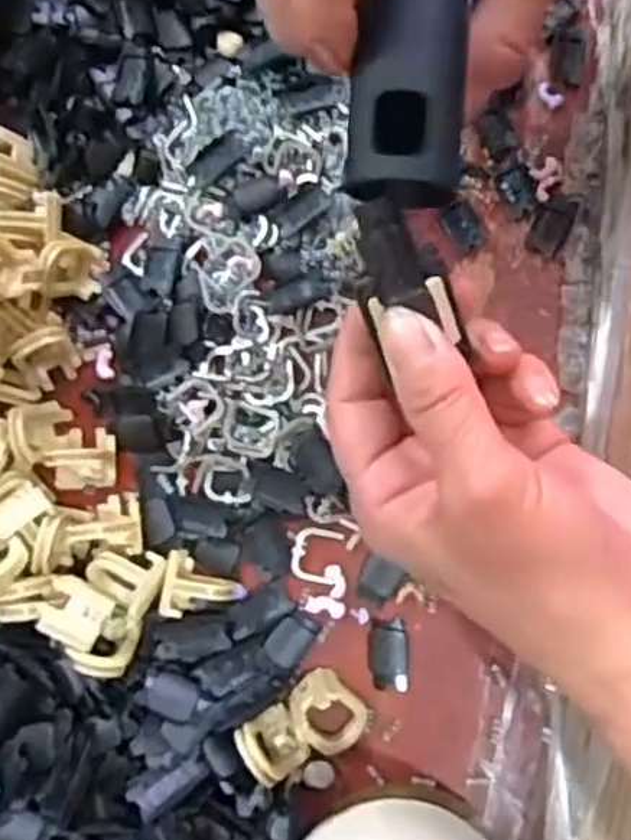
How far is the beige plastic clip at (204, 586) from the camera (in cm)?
29.4
